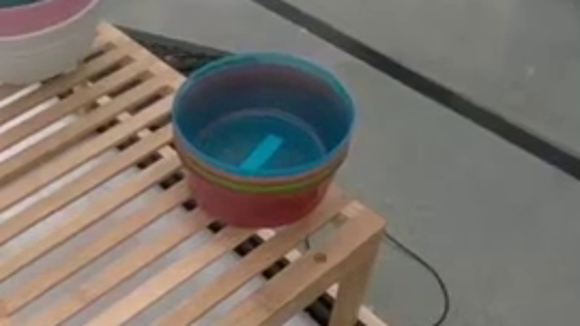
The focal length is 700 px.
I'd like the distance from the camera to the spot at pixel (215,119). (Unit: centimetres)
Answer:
49.9 centimetres
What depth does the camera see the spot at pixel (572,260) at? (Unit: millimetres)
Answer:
1805 millimetres
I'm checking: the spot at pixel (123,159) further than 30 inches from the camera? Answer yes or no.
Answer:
no
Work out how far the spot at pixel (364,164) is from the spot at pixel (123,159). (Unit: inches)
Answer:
59.9 inches
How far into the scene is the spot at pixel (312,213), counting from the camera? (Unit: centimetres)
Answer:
49.2 centimetres
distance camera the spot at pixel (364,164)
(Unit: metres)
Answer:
2.010 metres
